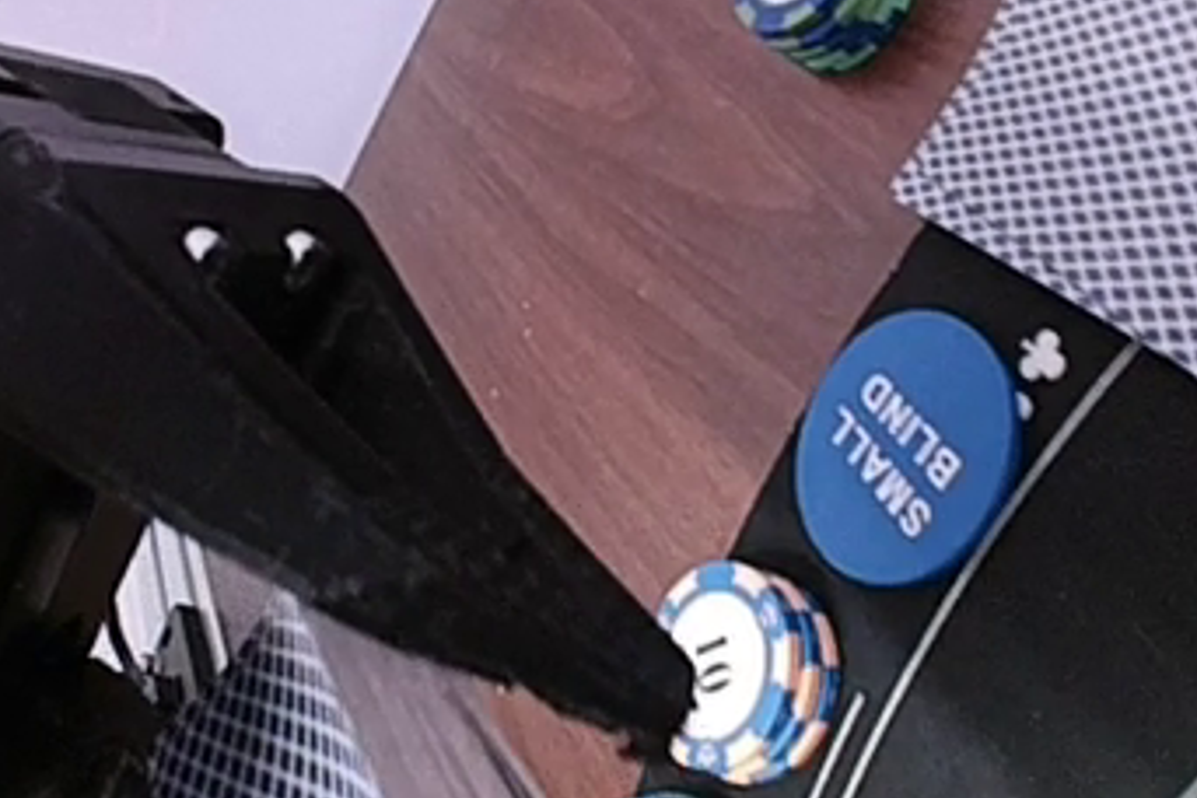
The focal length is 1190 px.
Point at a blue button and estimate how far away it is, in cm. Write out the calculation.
Position in the image: (911, 446)
Edge pixels: (845, 576), (968, 331)
Size in pixels = √((968 - 845)² + (576 - 331)²) = 274 px
Actual size ≈ 4.8 cm
Distance = focal length × actual size / size in pixels = 1190 × 4.8 / 274 = 20.8 cm
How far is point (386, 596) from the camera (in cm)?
9.7
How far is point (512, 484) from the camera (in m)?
0.128
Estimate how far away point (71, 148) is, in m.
0.096
